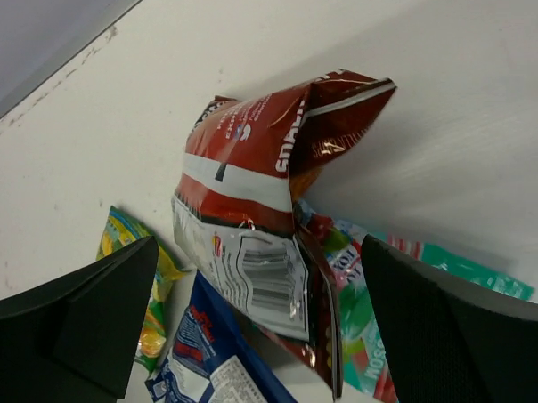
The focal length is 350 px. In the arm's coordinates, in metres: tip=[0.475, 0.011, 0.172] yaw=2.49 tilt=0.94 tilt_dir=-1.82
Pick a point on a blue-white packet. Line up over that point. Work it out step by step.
Blue-white packet: at (210, 365)
Where the gripper would land: (263, 235)
Error right in the image ≈ -0.096 m
Error up in the image ≈ -0.126 m
Image right, in the arm's axes = (cos(yaw), sin(yaw)) = (cos(2.49), sin(2.49)) = (-0.795, 0.606)
Image up, in the arm's axes = (-sin(yaw), cos(yaw)) = (-0.606, -0.795)
Move = error right * image right + error up * image up = -0.096 * (-0.795, 0.606) + (-0.126) * (-0.606, -0.795) = (0.153, 0.042) m
Goal = tip + move = (0.475, 0.011) + (0.153, 0.042) = (0.628, 0.053) m
Distance to move = sqrt(0.153^2 + 0.042^2) = 0.159 m
Lined up before the move (within 0.02 m)? 0.159 >= 0.02, so no
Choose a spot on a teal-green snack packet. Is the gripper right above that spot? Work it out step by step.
Teal-green snack packet: at (123, 229)
Where the gripper would land: (263, 235)
Error right in the image ≈ -0.238 m
Error up in the image ≈ -0.028 m
Image right, in the arm's axes = (cos(yaw), sin(yaw)) = (cos(2.49), sin(2.49)) = (-0.795, 0.606)
Image up, in the arm's axes = (-sin(yaw), cos(yaw)) = (-0.606, -0.795)
Move = error right * image right + error up * image up = -0.238 * (-0.795, 0.606) + (-0.028) * (-0.606, -0.795) = (0.206, -0.122) m
Goal = tip + move = (0.475, 0.011) + (0.206, -0.122) = (0.681, -0.111) m
Distance to move = sqrt(0.206^2 + (-0.122)^2) = 0.239 m
Lined up (within 0.02 m)? 0.239 >= 0.02, so no
